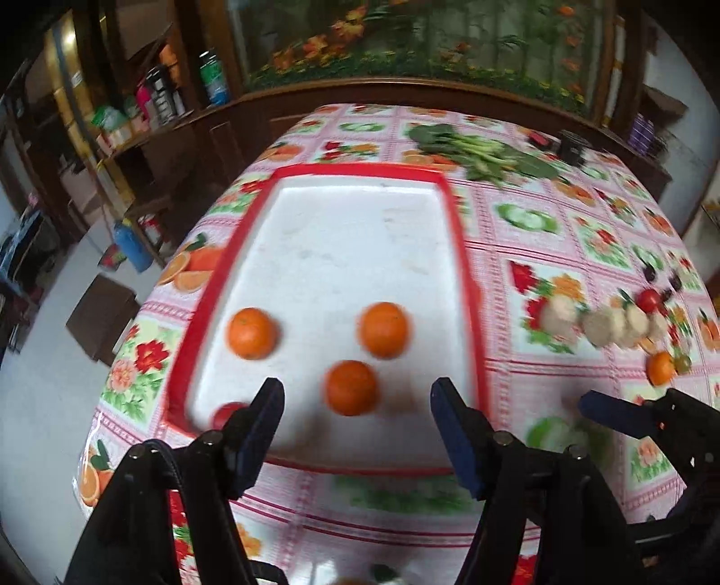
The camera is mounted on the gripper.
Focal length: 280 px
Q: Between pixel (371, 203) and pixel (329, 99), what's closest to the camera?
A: Pixel (371, 203) is closest.
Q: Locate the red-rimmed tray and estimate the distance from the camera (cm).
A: (360, 170), 28.9 cm
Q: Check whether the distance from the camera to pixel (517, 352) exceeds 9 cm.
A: Yes.
